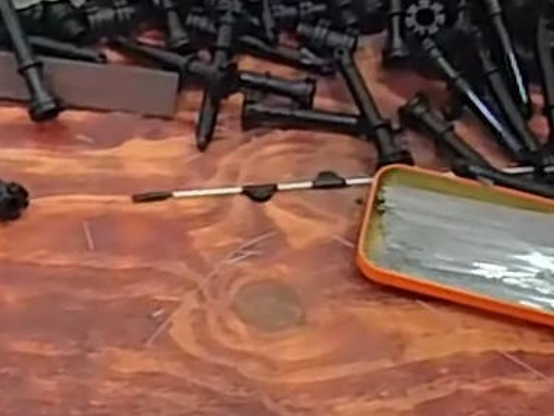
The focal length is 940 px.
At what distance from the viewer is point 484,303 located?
1.675 ft

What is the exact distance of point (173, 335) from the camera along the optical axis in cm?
47.5

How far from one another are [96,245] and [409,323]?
17.2 cm

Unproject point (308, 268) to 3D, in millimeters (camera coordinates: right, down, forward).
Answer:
(17, 33, 512)

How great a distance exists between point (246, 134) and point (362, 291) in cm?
12.7

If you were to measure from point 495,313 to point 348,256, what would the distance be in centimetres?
8.4

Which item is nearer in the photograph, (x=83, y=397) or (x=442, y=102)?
(x=83, y=397)

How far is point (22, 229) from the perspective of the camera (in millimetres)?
508

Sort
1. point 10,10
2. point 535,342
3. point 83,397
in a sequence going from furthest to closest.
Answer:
point 10,10
point 535,342
point 83,397

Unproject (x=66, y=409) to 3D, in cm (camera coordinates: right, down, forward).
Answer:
(-10.1, 9.6, 44.2)

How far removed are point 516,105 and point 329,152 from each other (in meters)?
0.13

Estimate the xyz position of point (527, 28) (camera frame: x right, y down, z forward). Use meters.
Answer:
(0.156, -0.112, 0.611)

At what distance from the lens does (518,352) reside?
49.5cm

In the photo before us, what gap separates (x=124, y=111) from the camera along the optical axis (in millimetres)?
570

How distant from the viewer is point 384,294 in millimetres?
506

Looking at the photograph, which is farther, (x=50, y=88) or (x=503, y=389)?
(x=50, y=88)

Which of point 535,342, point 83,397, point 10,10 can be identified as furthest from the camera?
point 10,10

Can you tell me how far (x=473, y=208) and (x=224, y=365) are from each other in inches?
6.73

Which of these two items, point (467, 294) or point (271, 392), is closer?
point (271, 392)

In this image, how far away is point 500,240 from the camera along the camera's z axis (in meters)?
0.53

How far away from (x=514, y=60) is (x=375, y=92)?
89mm

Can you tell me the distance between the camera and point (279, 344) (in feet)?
1.56

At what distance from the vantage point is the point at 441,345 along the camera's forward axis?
1.609ft
